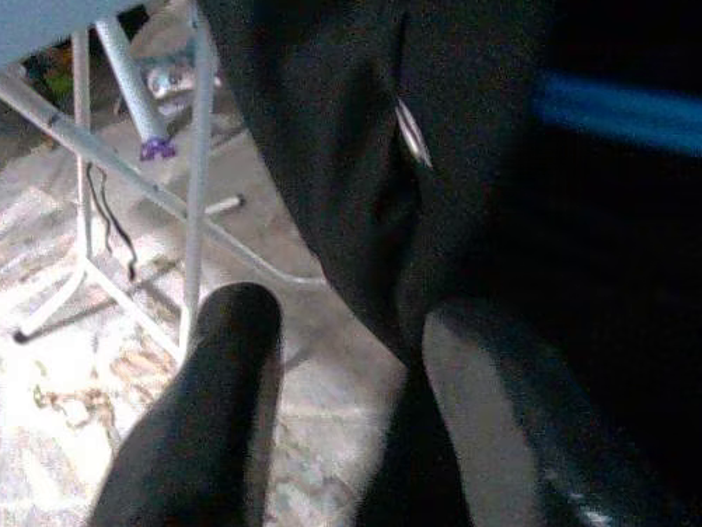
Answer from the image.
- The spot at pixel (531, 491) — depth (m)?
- In this image, the depth of the spot at pixel (531, 491) is roughly 0.061 m.
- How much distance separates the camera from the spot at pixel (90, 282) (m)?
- The spot at pixel (90, 282) sits 1.222 m from the camera.
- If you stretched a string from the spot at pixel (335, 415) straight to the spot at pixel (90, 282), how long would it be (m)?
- The 3D distance between the spot at pixel (335, 415) and the spot at pixel (90, 282) comes to 0.657 m.
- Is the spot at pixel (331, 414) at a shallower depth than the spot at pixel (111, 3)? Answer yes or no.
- No.
